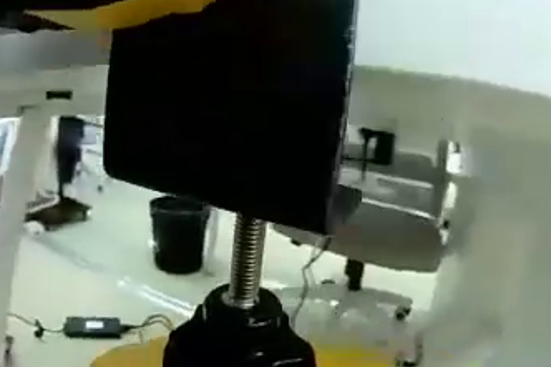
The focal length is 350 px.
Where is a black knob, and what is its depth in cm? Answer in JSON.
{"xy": [243, 351], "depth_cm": 8.2}
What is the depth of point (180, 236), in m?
1.341
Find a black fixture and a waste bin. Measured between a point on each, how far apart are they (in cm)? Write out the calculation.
Black fixture: at (229, 88), depth ≈ 5.3 cm
Waste bin: at (180, 234), depth ≈ 133.9 cm
Gap in the image plane ≈ 35.8 cm
Depth gap = 133.9 - 5.3 = 128.6 cm
Distance = √(gap in the image plane² + depth gap²) = √(35.8² + 128.6²) = 133.5 cm
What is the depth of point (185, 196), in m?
0.061
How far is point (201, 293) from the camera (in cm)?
125.0
